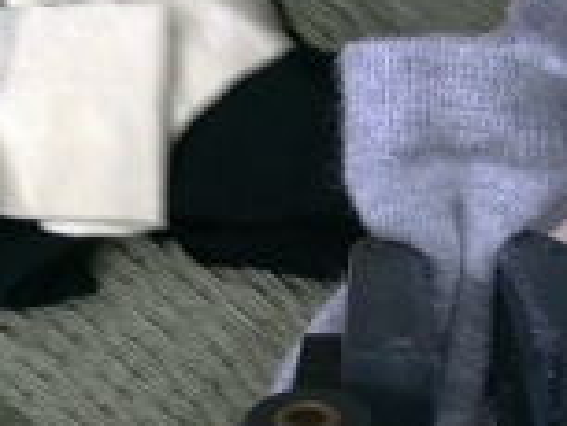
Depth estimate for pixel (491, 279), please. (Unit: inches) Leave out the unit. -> 3.9
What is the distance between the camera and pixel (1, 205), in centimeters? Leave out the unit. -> 29.5
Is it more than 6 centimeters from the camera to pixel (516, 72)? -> Yes.
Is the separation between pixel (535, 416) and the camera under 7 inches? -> Yes.
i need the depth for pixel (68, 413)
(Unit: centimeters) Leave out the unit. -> 32.1
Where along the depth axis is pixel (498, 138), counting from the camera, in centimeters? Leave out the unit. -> 9.2
